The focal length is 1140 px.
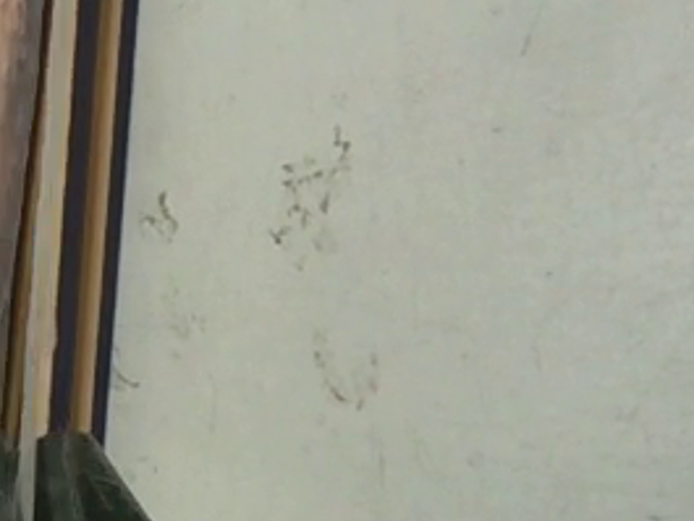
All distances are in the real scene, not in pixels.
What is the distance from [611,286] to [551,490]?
0.045 metres

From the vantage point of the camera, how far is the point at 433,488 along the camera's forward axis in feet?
0.915

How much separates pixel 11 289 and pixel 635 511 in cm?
25.2

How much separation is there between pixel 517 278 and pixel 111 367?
0.167 metres

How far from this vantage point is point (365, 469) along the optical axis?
295mm

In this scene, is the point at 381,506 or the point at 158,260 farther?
the point at 158,260

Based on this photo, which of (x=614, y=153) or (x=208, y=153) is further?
(x=208, y=153)

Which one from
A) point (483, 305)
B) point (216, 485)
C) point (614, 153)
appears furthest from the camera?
point (216, 485)

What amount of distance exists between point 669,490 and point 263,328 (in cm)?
12.2

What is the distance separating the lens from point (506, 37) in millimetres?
264

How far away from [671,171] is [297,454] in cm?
12.5

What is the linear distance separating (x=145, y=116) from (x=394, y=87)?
10.6cm

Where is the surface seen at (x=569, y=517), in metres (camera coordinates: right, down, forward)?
(0.044, 0.053, 0.253)

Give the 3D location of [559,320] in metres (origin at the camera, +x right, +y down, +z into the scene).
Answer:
(0.042, 0.013, 0.255)

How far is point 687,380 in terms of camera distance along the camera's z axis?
0.771 ft

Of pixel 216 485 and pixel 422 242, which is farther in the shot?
pixel 216 485

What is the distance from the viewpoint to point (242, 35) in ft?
1.078

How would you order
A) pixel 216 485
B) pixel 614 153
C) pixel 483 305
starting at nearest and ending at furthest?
pixel 614 153, pixel 483 305, pixel 216 485

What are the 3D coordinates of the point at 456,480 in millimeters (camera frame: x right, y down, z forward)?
(24, 51, 274)

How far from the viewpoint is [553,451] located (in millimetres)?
256

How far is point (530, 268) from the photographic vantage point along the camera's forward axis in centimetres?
26.0

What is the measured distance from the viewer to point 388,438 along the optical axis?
0.289 m

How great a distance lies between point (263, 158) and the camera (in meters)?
0.323
